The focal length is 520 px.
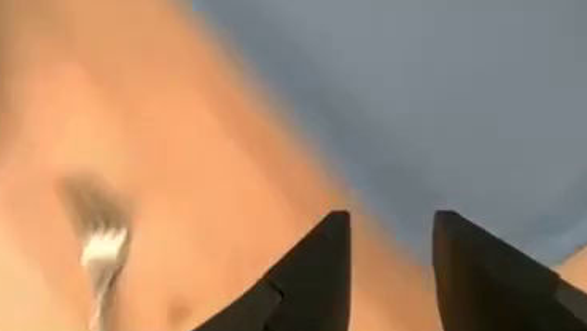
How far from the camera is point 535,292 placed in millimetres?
66

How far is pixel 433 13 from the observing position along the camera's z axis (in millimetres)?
259

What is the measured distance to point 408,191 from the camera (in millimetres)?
258

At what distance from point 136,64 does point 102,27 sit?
1.31 inches

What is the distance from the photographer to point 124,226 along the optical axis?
1.005ft

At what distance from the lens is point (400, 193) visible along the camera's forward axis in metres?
0.260

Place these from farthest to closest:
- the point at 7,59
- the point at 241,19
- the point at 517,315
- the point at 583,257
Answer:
the point at 7,59 > the point at 241,19 > the point at 583,257 > the point at 517,315

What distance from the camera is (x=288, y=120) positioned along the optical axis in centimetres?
28.0

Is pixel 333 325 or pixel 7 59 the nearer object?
pixel 333 325

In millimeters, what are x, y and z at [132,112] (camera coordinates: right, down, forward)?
(-93, -32, 309)

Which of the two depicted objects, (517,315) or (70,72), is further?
(70,72)

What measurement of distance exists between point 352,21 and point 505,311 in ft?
0.745

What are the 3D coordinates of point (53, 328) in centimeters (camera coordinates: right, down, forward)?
(-13.9, 9.5, 31.6)

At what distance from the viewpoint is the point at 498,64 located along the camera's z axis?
0.248m

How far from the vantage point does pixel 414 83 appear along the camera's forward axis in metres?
0.260

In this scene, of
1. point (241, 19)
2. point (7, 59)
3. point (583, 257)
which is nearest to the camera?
point (583, 257)

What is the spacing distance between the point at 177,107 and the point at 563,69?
209 mm

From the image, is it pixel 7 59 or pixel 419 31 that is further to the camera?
pixel 7 59

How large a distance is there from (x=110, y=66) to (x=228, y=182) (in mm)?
103

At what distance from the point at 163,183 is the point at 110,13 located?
0.109m

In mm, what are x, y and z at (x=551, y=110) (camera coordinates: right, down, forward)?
(127, -27, 239)

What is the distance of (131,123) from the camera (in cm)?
30.9

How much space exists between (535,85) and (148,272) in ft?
0.761
